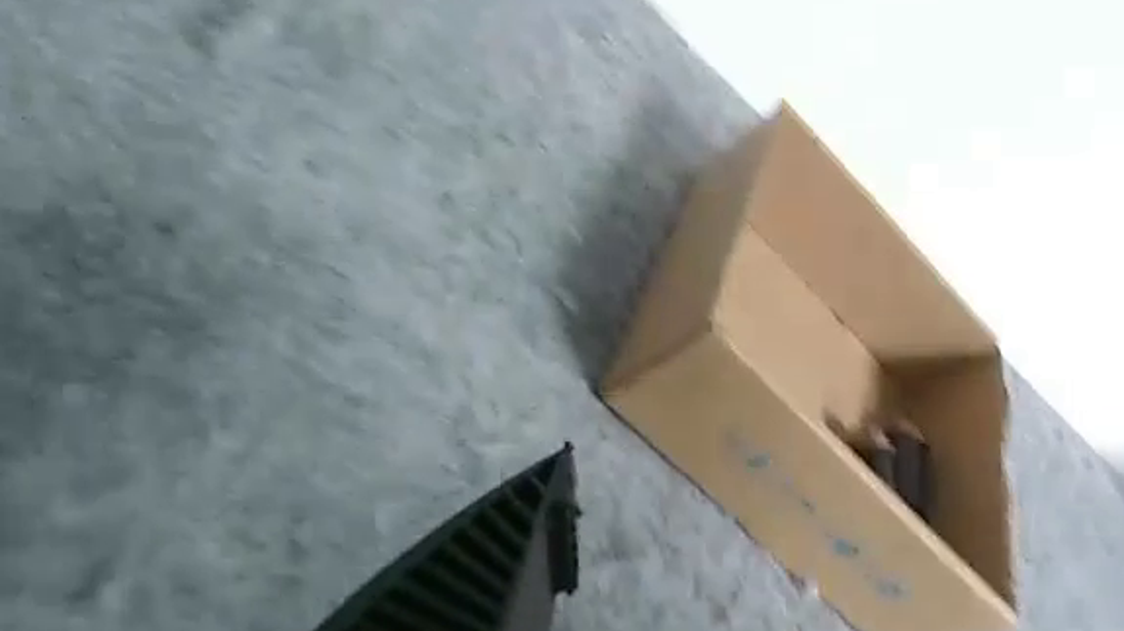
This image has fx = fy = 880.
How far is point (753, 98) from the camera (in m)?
0.458
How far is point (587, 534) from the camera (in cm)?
24.8
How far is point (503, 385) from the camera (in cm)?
25.3
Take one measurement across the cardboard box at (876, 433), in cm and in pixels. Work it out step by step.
Real size ≈ 17.1 cm
Opposite edges: (675, 232), (1011, 568)
Size in the image = √((1011 - 675)² + (568 - 232)²) = 475 px
